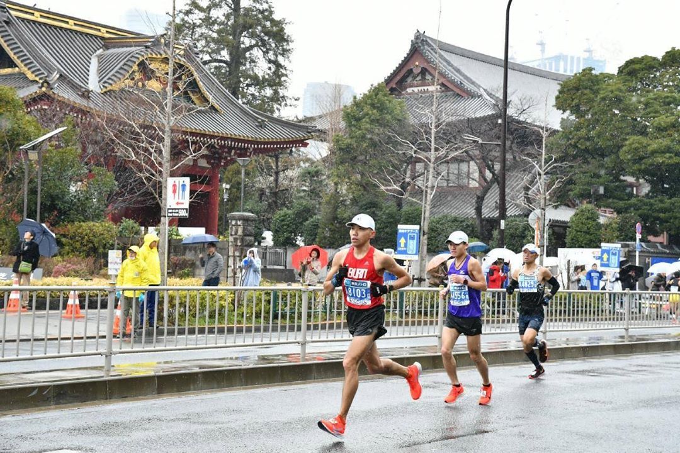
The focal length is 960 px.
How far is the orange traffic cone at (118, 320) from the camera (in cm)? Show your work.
Edge pixels: (118, 301), (118, 335)
Real size ≈ 37.9 cm
Size in pixels = 335 - 301 = 34 px
Depth = focal length * real size / size in pixels = 960 * 37.9 / 34 = 1070.1 cm
